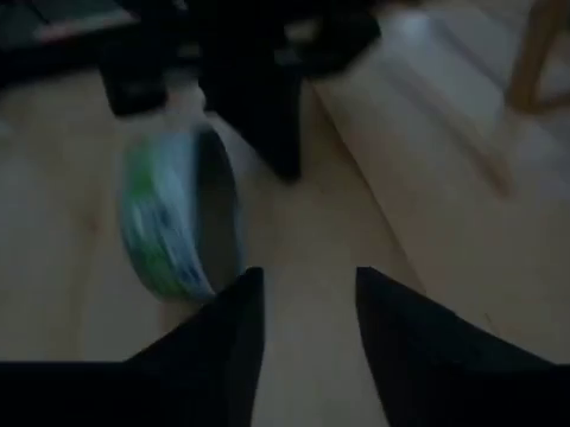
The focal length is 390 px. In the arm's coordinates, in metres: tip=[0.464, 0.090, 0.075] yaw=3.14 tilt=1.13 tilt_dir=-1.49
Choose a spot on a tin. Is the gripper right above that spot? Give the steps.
Tin: pixel (179, 214)
Spot straight below the gripper: (334, 385)
Error right in the picture ≈ -0.051 m
Error up in the picture ≈ 0.043 m
Picture right, in the arm's axes = (cos(yaw), sin(yaw)) = (cos(3.14), sin(3.14)) = (-1.000, 0.002)
Picture up, in the arm's axes = (-sin(yaw), cos(yaw)) = (-0.002, -1.000)
Move = error right * picture right + error up * picture up = -0.051 * (-1.000, 0.002) + 0.043 * (-0.002, -1.000) = (0.051, -0.043) m
Target = tip + move = (0.464, 0.090) + (0.051, -0.043) = (0.515, 0.047) m
Length of the move = sqrt(0.051^2 + (-0.043)^2) = 0.067 m
Lined up (within 0.02 m)? 0.067 >= 0.02, so no
